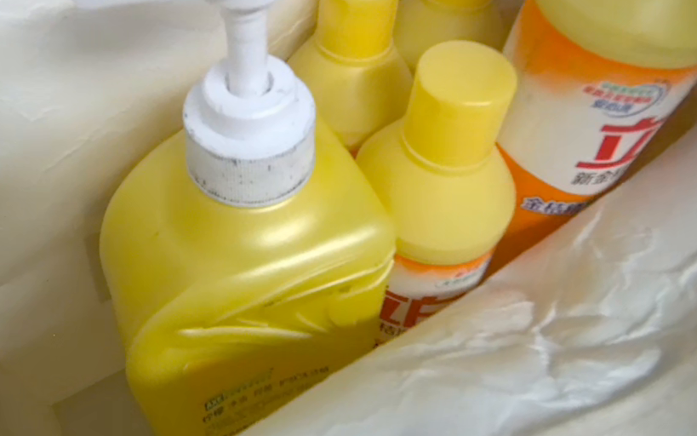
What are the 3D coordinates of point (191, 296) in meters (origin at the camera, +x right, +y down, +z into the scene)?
(-0.043, 0.020, 0.151)

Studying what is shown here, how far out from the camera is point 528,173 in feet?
0.69

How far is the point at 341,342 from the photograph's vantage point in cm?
19.1

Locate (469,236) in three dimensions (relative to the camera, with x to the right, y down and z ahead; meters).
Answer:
(0.036, 0.005, 0.192)

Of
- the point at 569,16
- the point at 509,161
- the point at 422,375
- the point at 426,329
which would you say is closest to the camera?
the point at 422,375

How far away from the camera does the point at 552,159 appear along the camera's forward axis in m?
0.20

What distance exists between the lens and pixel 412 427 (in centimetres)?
11.5

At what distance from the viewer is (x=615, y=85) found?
179 millimetres

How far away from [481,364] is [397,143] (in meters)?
0.08

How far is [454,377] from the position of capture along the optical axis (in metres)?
0.13

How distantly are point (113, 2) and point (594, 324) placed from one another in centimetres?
12.8

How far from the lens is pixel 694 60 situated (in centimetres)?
17.3

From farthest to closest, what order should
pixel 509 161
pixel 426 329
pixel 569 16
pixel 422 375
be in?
pixel 509 161 > pixel 569 16 > pixel 426 329 > pixel 422 375

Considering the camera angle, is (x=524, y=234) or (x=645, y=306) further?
(x=524, y=234)

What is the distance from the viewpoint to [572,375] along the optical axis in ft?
0.45

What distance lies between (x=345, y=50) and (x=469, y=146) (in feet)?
0.18

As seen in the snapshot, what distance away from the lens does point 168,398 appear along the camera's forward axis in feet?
0.56

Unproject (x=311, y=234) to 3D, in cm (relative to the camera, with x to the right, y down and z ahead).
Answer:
(-1.1, 0.4, 15.7)

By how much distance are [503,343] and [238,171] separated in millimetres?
72

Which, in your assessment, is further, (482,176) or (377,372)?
(482,176)

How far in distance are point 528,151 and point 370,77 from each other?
57 millimetres

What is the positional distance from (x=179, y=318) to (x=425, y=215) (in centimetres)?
8.2

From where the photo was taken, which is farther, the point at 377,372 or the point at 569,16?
the point at 569,16
